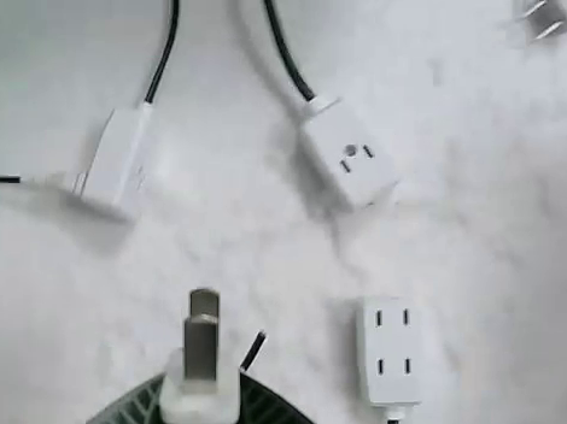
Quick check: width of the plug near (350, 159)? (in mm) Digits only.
27

